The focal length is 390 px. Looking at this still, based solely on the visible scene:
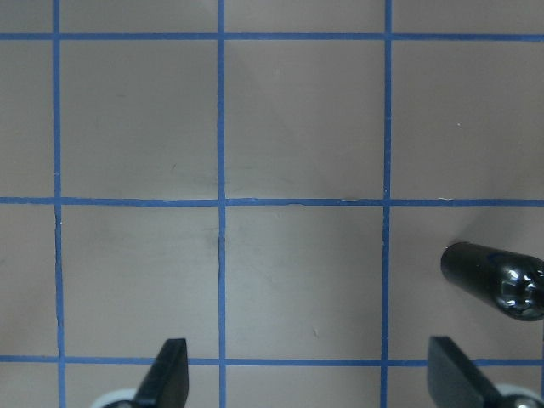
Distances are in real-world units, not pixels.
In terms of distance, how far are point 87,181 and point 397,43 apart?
19.27 inches

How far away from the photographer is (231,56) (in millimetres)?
564

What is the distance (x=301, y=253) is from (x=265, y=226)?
0.215 feet

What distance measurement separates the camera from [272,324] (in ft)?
1.90

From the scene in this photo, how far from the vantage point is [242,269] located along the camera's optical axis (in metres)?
0.58

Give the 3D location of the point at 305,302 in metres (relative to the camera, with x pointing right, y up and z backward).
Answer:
(0.044, -0.145, -0.577)

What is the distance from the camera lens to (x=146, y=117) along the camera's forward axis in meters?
0.57

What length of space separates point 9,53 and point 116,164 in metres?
0.22

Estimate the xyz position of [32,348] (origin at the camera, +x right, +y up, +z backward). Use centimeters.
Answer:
(-36.2, -21.6, -58.3)

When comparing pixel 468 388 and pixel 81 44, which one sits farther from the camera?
pixel 81 44

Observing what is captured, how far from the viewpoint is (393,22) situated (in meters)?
0.56

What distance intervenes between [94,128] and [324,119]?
13.08 inches

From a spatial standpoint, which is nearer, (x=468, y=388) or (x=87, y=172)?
(x=468, y=388)

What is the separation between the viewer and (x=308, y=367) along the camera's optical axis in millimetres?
581

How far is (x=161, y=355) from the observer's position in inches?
5.18

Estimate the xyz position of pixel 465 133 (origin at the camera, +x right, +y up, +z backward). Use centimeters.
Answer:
(27.3, 10.0, -56.6)

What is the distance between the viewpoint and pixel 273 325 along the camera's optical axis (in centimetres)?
57.9

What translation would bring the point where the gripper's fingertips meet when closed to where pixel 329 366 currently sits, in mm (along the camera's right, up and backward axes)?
(67, -183, -420)

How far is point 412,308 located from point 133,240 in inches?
16.56

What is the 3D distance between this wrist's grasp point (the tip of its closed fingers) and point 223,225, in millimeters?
423

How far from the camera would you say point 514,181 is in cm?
56.8

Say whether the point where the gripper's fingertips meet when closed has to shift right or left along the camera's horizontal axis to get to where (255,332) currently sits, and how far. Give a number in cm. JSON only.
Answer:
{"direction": "left", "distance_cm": 4.2}

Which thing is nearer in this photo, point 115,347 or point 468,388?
point 468,388

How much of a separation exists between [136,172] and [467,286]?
47.4 centimetres

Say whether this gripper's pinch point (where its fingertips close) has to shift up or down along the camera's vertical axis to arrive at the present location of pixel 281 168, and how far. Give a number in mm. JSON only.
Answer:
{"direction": "up", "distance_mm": 109}
